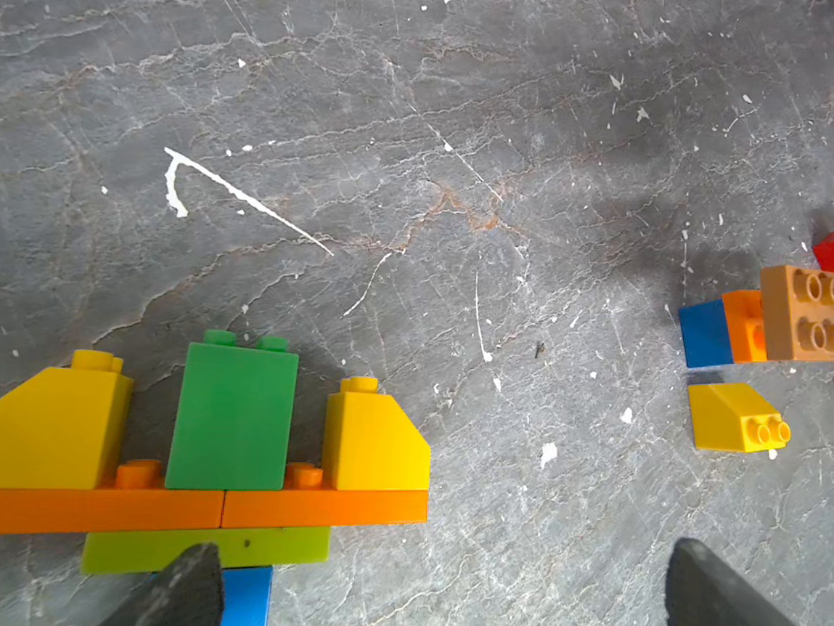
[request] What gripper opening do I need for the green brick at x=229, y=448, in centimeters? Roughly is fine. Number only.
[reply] 3
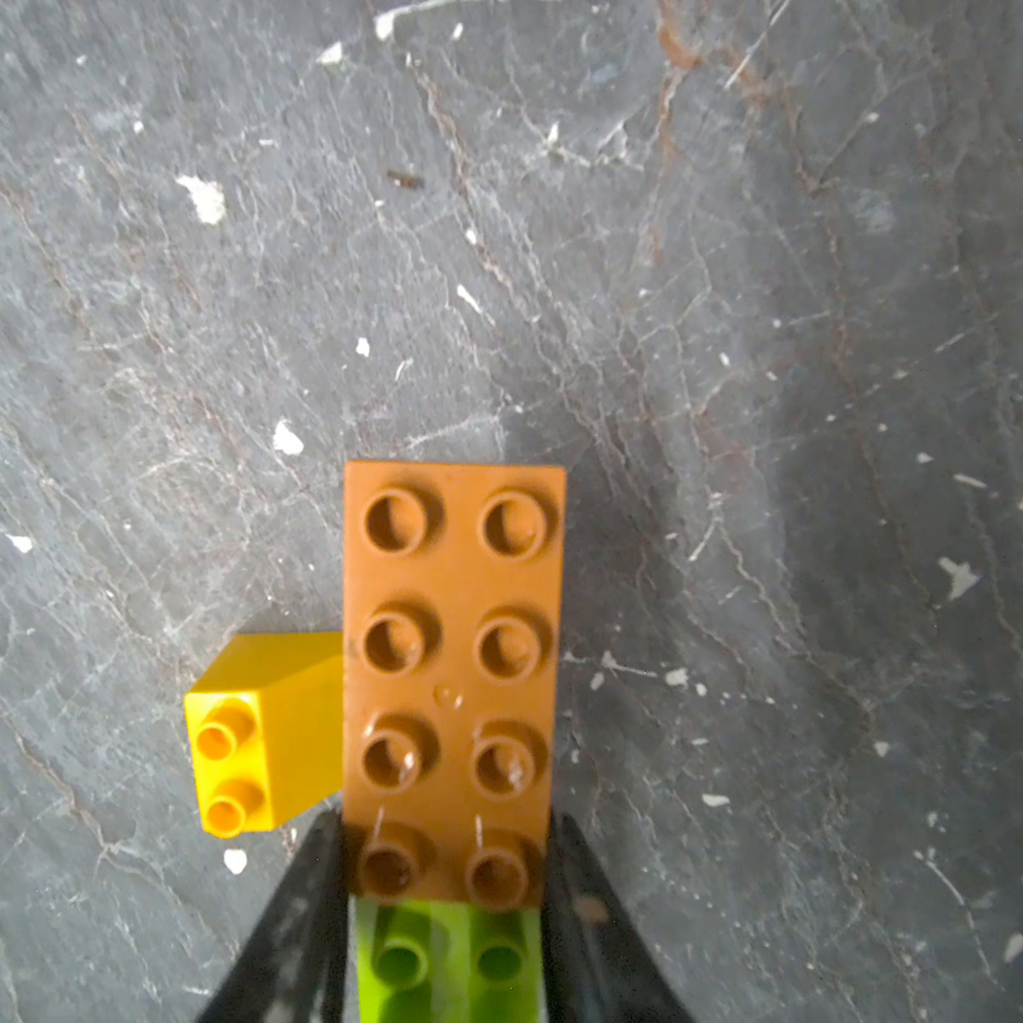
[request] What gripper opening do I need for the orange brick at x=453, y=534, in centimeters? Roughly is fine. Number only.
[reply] 3
